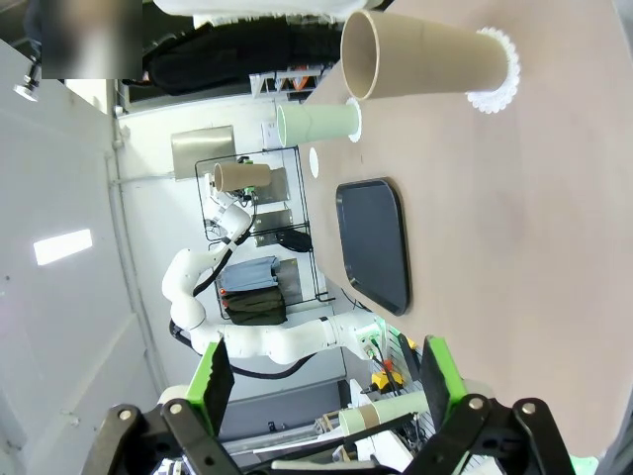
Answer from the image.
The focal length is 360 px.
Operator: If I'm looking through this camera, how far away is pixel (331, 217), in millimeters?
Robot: 1039 millimeters
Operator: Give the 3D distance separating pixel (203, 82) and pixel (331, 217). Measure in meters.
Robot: 1.852 meters
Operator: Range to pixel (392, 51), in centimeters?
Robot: 25.5 centimeters
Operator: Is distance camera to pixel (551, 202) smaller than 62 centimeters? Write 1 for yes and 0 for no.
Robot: 1
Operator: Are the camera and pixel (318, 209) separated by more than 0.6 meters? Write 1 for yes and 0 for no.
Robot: 1
